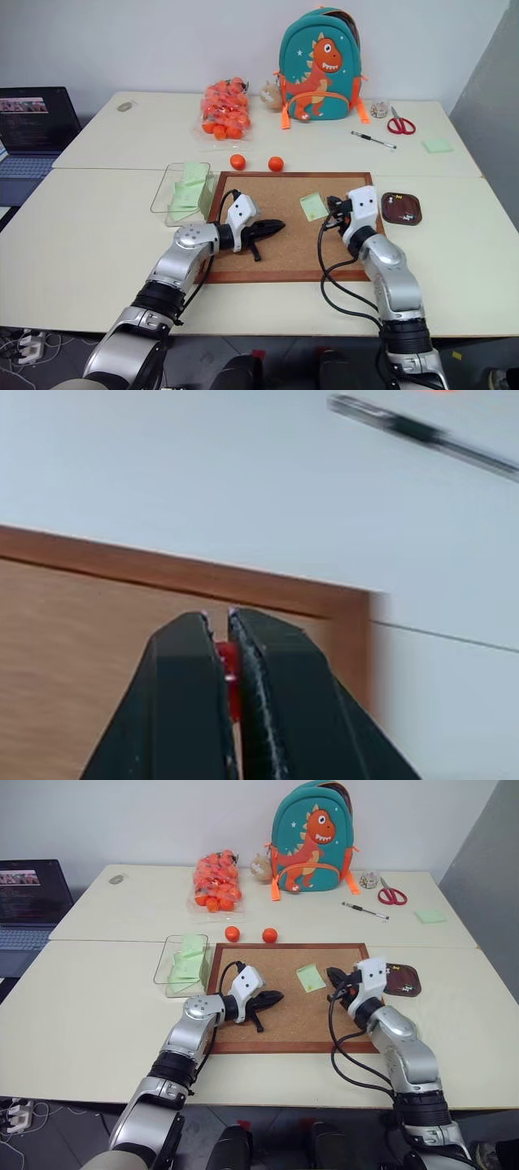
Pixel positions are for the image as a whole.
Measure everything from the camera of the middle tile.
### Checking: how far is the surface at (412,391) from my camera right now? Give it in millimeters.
453 millimeters

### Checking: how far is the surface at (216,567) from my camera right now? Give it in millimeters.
257 millimeters

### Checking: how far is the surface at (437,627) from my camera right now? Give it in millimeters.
258 millimeters

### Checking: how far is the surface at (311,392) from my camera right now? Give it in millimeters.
433 millimeters

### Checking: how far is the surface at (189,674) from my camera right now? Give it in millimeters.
77 millimeters

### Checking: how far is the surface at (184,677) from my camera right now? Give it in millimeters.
77 millimeters

